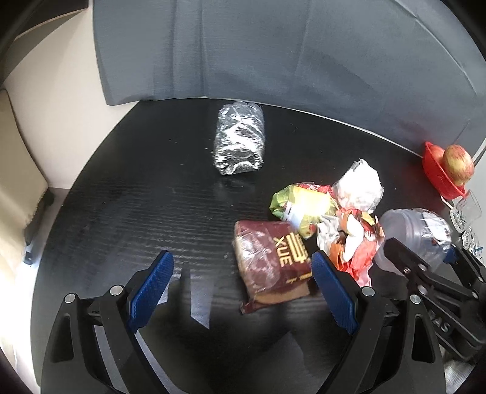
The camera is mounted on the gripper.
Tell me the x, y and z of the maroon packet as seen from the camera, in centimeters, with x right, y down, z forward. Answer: (1.9, 3.6, 12.1)
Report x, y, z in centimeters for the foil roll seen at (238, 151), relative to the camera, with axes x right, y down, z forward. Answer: (-0.5, -4.8, 17.0)
